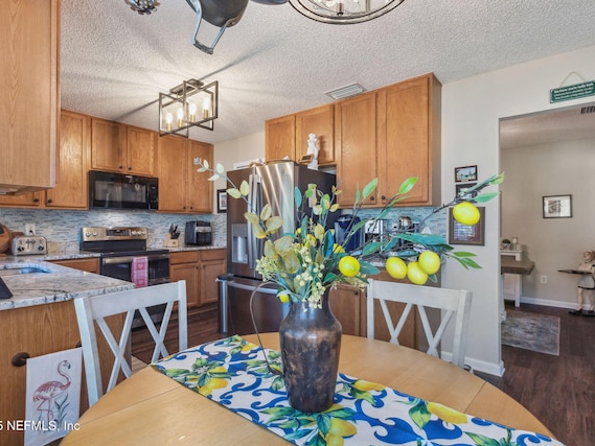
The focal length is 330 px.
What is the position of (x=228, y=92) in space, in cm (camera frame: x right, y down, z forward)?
(-62, -118, 295)

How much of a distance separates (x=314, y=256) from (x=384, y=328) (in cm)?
198

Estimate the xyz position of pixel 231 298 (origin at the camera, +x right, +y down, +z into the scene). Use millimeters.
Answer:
(-656, 752, 3253)

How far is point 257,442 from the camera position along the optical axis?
26.4 inches

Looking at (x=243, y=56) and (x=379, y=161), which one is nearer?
(x=243, y=56)

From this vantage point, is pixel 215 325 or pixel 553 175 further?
pixel 553 175

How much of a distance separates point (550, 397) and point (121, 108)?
14.3 feet

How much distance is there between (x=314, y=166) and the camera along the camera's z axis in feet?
10.5

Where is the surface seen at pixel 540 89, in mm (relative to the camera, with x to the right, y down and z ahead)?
(1748, -964, 2337)

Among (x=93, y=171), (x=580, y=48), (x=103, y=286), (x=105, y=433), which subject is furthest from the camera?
(x=93, y=171)

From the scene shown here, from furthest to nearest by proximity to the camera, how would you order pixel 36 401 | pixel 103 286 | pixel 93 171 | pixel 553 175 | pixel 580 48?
pixel 553 175, pixel 93 171, pixel 580 48, pixel 103 286, pixel 36 401

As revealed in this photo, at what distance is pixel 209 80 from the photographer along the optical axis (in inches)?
106

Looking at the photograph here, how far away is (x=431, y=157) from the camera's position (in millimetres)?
2577

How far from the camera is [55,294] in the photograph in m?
1.37

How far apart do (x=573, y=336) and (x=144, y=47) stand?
15.3 ft

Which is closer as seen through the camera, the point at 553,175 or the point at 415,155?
the point at 415,155

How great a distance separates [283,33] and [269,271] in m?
1.80

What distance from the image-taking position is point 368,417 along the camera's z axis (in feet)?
2.49

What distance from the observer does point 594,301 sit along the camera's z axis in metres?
4.24

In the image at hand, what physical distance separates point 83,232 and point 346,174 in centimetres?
301

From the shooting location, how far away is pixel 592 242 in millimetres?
4402

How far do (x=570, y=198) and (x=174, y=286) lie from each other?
17.8ft

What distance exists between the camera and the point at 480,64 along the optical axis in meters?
2.40
